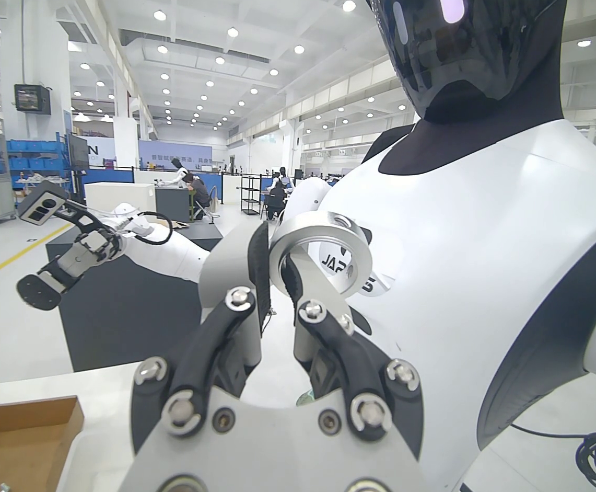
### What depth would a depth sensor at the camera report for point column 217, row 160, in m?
The z-distance from the camera to point column 217, row 160 is 6.90 m.

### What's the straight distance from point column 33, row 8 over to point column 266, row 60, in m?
From point column 33, row 8 to point column 266, row 60 it is 4.76 m.

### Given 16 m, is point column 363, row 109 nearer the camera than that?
Yes.

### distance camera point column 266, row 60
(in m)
From the viewpoint of this photo, point column 266, row 60 is 6.28 m away.

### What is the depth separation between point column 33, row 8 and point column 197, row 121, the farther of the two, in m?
The front-to-back separation from point column 33, row 8 back to point column 197, row 121 is 3.85 m.

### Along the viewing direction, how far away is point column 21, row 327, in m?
The range from the camera to point column 21, row 327 is 1.65 m.

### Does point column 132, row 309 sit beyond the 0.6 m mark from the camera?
Yes.

